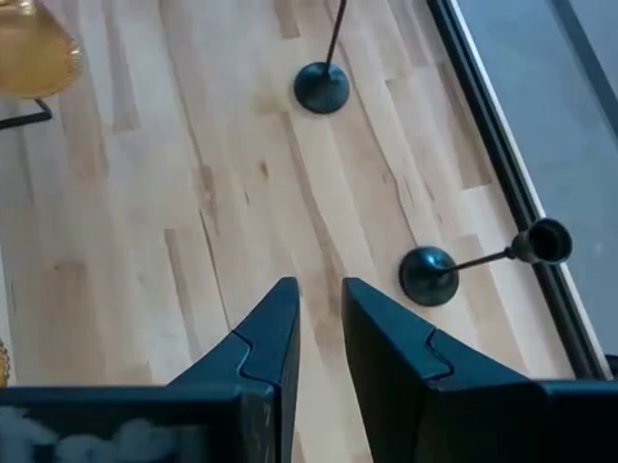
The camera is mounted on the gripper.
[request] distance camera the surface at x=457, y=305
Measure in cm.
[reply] Around 48.2 cm
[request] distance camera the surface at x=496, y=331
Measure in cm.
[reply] Around 48.1 cm
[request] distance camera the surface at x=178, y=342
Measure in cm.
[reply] Around 43.6 cm
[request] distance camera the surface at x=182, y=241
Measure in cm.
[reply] Around 46.1 cm
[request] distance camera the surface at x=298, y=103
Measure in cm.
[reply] Around 51.7 cm
